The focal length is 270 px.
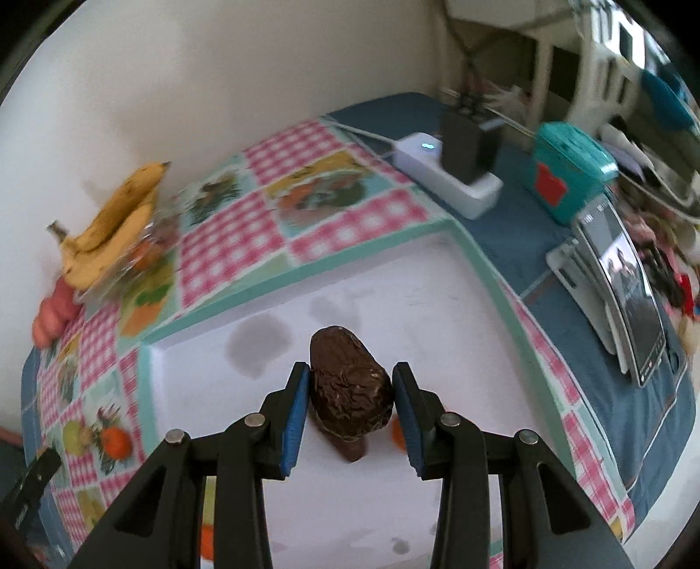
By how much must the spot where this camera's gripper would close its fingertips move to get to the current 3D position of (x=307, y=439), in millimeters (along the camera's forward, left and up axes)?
(40, 30, -61)

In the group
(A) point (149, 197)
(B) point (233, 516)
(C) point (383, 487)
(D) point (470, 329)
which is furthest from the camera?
(A) point (149, 197)

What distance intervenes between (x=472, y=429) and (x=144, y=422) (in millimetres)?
259

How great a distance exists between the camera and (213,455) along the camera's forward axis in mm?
62

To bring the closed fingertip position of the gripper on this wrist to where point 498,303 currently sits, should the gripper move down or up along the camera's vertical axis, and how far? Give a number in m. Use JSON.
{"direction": "up", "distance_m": 0.035}

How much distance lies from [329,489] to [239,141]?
45.9 centimetres

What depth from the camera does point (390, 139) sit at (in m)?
0.286

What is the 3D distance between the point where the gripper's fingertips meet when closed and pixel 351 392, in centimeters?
2.8

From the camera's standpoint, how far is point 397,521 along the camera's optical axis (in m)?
0.134

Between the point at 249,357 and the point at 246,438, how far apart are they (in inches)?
5.72

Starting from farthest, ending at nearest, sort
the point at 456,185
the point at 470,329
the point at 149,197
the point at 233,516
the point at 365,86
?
the point at 365,86 > the point at 149,197 > the point at 456,185 > the point at 470,329 > the point at 233,516

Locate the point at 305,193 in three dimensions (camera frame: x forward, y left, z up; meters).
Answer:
(0.275, 0.048, 0.118)

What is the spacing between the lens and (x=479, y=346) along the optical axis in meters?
0.176

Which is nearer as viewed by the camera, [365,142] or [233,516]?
[233,516]

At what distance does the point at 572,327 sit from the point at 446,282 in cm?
12.2

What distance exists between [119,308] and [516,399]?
0.449m

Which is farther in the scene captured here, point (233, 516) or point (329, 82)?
point (329, 82)

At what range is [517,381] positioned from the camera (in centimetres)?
15.8

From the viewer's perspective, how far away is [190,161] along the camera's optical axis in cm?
33.0

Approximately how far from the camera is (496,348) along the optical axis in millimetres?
173

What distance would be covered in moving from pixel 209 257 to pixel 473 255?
0.830 feet

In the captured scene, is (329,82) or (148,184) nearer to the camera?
(148,184)

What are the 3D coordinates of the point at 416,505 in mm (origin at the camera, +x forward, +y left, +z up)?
(137, -45, -137)

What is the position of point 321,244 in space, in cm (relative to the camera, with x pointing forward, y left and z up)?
(23.2, 2.4, 4.9)

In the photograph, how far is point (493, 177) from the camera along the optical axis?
214mm

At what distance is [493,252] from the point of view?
0.211 meters

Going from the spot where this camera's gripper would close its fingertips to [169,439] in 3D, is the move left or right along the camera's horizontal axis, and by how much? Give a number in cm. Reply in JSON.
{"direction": "left", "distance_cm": 5.5}
